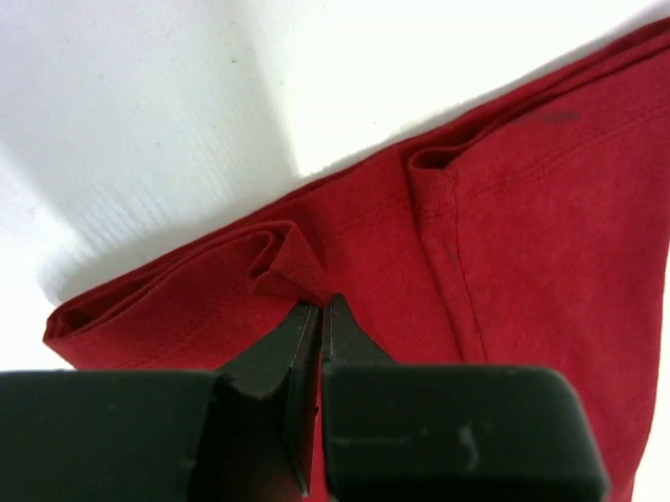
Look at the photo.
Which of the two, the surface at [142, 26] or the surface at [237, 186], is further from the camera? -> surface at [237, 186]
Please compute the straight-line distance between the surface at [142, 203] and the surface at [345, 27]. Report lengths in cm. Just the number. -> 8.6
What's the camera depth reading for the surface at [114, 40] (cm)? Just the number. -> 11.3
How far away from the viewer does the surface at [142, 203] sit (cm)? Just the number. -> 13.6
What's the length of the vector from the surface at [114, 40] to the surface at [142, 26] (cm)? Just the number. -> 0.9
Distance of the surface at [329, 248] from the lens (cm)? Just the number. -> 15.2
